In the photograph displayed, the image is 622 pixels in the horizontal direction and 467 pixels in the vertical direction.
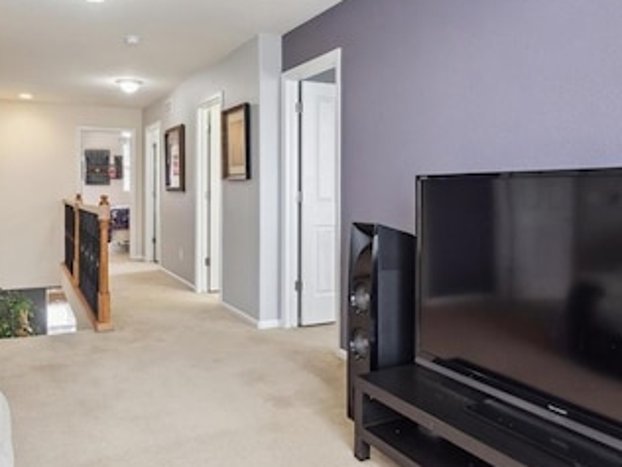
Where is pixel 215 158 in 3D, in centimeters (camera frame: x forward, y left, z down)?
(615, 106, -84)

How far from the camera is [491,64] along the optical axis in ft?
8.37

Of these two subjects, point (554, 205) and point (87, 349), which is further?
point (87, 349)

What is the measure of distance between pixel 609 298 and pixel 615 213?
26cm

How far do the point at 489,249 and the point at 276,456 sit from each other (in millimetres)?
1236

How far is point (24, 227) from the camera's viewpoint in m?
7.98

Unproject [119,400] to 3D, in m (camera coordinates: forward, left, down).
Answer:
(3.05, 1.03, 0.88)

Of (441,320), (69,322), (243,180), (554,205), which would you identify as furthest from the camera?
(69,322)

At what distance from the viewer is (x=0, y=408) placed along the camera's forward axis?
1.85 m

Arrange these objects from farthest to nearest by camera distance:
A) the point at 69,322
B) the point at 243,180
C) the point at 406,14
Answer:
the point at 69,322
the point at 243,180
the point at 406,14

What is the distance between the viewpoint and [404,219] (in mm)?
3220

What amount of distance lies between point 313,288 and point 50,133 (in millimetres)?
5388

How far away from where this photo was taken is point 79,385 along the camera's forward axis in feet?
10.7

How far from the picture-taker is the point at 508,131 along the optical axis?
2491 mm

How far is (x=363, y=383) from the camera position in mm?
2455

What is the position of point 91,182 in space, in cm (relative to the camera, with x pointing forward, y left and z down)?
(879, 350, -83)

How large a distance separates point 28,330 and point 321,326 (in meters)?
2.92

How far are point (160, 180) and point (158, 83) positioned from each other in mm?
1596

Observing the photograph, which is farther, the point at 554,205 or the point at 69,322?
the point at 69,322

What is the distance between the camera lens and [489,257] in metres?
2.16

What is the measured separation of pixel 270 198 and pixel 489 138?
7.67 feet

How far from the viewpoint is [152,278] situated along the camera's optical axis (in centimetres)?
707

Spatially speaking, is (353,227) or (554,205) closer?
(554,205)
